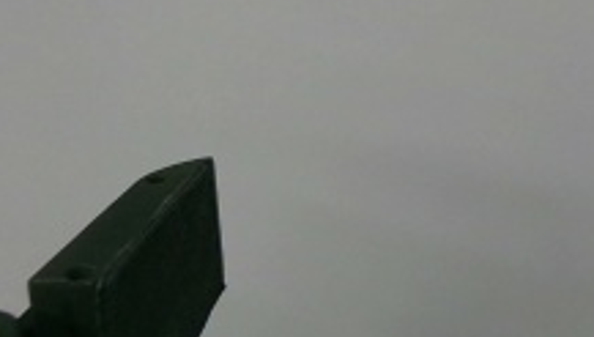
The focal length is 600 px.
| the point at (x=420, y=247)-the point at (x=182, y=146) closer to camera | point at (x=420, y=247) |
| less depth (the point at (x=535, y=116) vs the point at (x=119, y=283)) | point at (x=119, y=283) |
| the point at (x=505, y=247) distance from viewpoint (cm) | 17.2 |
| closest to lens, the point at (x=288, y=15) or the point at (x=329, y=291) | point at (x=329, y=291) |
